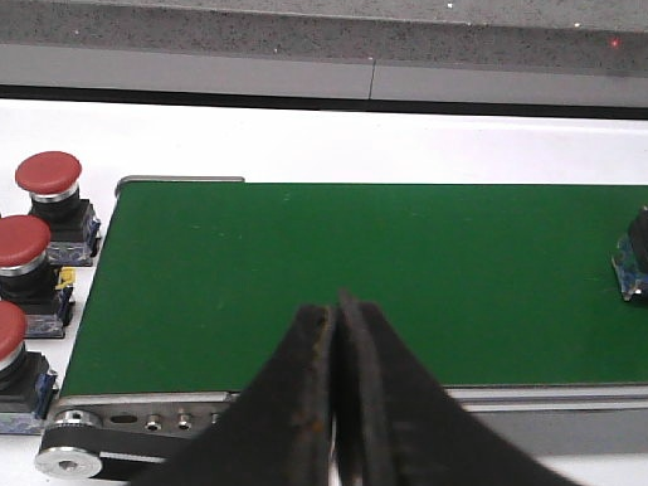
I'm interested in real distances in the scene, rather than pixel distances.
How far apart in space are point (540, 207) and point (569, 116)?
258 mm

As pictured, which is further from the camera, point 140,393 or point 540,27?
point 540,27

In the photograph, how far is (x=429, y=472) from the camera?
0.065 m

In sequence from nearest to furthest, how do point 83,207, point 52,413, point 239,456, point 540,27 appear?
point 239,456, point 52,413, point 83,207, point 540,27

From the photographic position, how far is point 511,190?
1.324 ft

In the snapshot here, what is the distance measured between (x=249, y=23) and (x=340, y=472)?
18.09 inches

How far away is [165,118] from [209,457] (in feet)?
1.701

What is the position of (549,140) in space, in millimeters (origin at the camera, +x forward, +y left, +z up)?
(562, -207, 94)

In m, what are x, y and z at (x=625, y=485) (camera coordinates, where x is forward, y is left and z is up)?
(0.341, -0.162, -0.129)

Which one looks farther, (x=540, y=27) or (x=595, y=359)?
(x=540, y=27)

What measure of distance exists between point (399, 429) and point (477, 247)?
304 mm

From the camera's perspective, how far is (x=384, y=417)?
0.077 m

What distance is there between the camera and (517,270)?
35.4 cm

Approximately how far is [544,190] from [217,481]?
1.247 ft

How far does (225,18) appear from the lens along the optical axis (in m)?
0.505

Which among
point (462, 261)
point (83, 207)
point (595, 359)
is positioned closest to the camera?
point (595, 359)

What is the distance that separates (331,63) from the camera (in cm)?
54.4

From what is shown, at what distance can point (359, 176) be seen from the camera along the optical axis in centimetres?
51.2

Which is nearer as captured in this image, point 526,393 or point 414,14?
point 526,393

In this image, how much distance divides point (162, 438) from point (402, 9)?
39.8 centimetres

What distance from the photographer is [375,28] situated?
514 mm

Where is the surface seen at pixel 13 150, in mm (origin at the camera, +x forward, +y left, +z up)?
(507, 254, 76)

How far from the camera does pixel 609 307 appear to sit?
338mm
